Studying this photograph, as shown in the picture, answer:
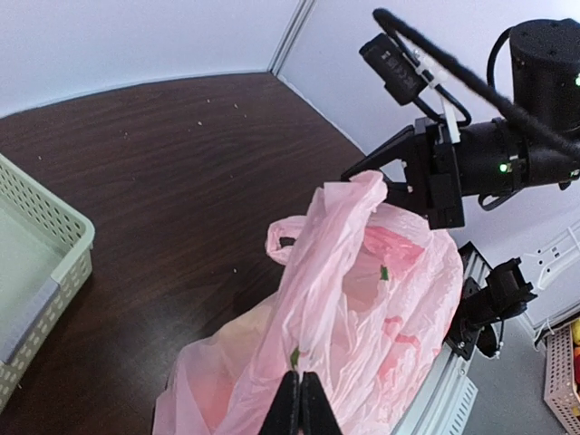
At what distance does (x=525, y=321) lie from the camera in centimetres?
58.6

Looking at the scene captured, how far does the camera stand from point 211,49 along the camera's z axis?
1.941 ft

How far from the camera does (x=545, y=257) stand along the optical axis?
0.361m

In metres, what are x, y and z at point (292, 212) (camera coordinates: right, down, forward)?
(-0.009, -0.022, 0.466)

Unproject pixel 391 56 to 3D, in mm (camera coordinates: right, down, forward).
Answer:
(64, -116, 180)

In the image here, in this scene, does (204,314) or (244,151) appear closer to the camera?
(204,314)

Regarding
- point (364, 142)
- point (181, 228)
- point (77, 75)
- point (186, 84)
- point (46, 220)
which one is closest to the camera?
point (46, 220)

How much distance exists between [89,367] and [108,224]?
0.171 meters

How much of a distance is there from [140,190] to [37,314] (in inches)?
9.16

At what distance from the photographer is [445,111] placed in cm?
18.7

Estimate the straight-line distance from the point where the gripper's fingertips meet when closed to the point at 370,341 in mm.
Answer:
60

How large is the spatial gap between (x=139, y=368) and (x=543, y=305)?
830mm

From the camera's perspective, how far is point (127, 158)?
0.391 meters

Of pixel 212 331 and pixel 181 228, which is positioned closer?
pixel 212 331

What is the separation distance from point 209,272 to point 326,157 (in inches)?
14.23

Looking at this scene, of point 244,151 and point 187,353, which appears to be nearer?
point 187,353

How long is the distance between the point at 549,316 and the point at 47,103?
1.166m

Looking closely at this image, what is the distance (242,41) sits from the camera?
63.5 cm

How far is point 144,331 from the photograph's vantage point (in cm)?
27.3

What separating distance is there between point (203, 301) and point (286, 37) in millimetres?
720

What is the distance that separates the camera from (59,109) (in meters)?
0.380

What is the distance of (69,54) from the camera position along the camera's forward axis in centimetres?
36.0

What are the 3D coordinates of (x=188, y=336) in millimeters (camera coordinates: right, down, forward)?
(-115, 115, 292)

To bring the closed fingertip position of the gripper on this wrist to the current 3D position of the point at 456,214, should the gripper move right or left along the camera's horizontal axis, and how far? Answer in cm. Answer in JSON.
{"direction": "right", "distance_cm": 10.9}

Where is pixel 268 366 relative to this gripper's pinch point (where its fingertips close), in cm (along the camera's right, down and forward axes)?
(-1.2, -0.1, 1.3)

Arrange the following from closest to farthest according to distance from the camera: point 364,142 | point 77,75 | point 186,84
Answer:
point 77,75, point 186,84, point 364,142

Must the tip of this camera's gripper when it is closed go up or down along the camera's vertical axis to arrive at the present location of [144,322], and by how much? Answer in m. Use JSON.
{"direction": "down", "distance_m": 0.046}
